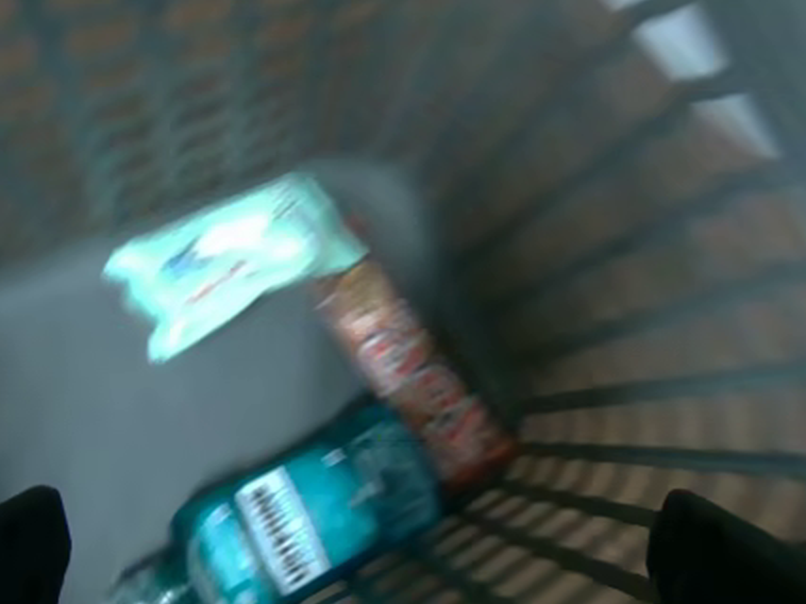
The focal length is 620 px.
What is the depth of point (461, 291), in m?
0.372
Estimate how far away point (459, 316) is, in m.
0.368
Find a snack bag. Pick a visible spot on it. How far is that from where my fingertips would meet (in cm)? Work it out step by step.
Where the fingertips would meet: at (350, 523), depth ~ 9.5 cm
Snack bag: at (268, 240), depth ~ 35.0 cm
Forward = object depth - fingertip depth = 35.0 - 9.5 = 25.5 cm
Right of the fingertips ~ -4.9 cm
Down from the fingertips ~ -7.1 cm
Total distance = sqrt(forward**2 + right**2 + down**2) = sqrt(25.5**2 + (-4.9)**2 + (-7.1)**2) = 26.9 cm
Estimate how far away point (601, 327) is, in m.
0.278
